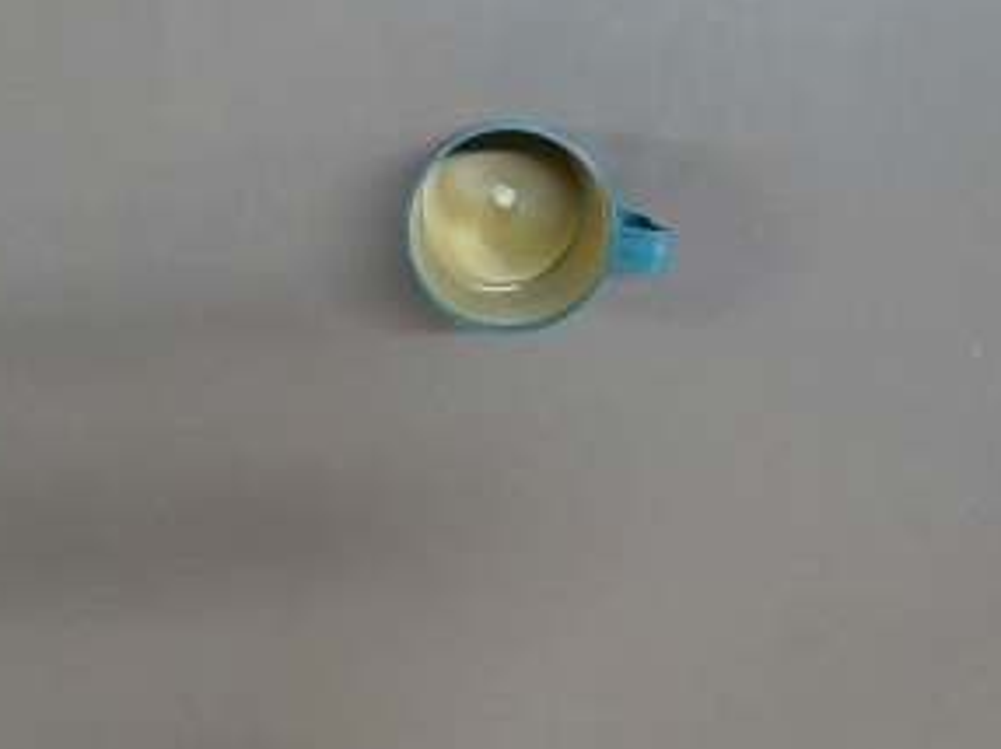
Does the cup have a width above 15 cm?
no
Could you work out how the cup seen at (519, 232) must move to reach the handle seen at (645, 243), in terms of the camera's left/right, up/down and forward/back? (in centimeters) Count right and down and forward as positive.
(5.5, 0.7, -2.0)
